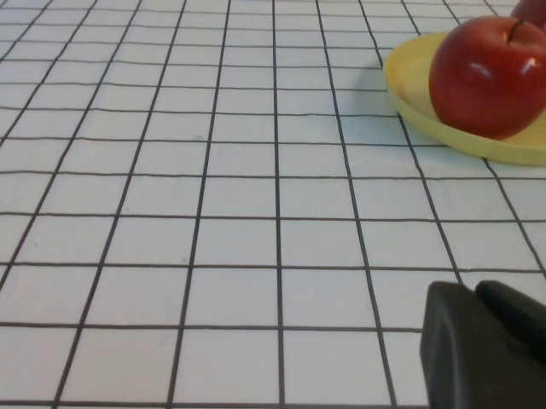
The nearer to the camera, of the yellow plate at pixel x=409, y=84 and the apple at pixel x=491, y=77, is the apple.
